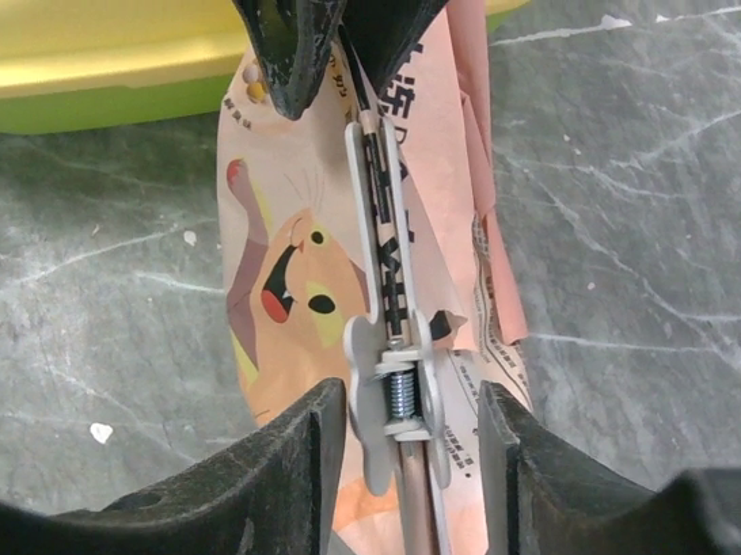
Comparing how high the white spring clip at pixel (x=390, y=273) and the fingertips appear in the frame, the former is higher.
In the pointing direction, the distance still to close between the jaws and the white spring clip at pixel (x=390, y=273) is 32 mm.
